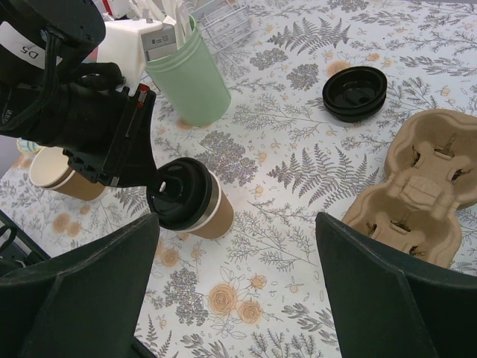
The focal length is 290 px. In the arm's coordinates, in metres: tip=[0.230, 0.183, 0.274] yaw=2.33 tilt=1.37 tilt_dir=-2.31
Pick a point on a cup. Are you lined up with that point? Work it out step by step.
Cup: at (50, 171)
Going straight down, the gripper lands at: (303, 290)
Error right in the picture ≈ -0.367 m
Error up in the picture ≈ 0.176 m
Picture right, in the arm's axes = (cos(yaw), sin(yaw)) = (cos(2.33), sin(2.33)) = (-0.688, 0.725)
Picture up, in the arm's axes = (-sin(yaw), cos(yaw)) = (-0.725, -0.688)
Move = error right · picture right + error up · picture up = -0.367 · (-0.688, 0.725) + 0.176 · (-0.725, -0.688) = (0.125, -0.387) m
New position = tip + move = (0.230, 0.183) + (0.125, -0.387) = (0.355, -0.204) m
Length of the move = √(0.125² + (-0.387)²) = 0.407 m
Lined up (within 0.02 m)? 0.407 ≥ 0.02, so no
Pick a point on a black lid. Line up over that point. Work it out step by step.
Black lid: at (355, 92)
Going straight down, the gripper lands at: (303, 290)
Error right in the picture ≈ 0.107 m
Error up in the picture ≈ 0.276 m
Picture right, in the arm's axes = (cos(yaw), sin(yaw)) = (cos(2.33), sin(2.33)) = (-0.688, 0.725)
Picture up, in the arm's axes = (-sin(yaw), cos(yaw)) = (-0.725, -0.688)
Move = error right · picture right + error up · picture up = 0.107 · (-0.688, 0.725) + 0.276 · (-0.725, -0.688) = (-0.274, -0.112) m
New position = tip + move = (0.230, 0.183) + (-0.274, -0.112) = (-0.044, 0.071) m
Length of the move = √((-0.274)² + (-0.112)²) = 0.296 m
Lined up before the move (within 0.02 m)? 0.296 ≥ 0.02, so no
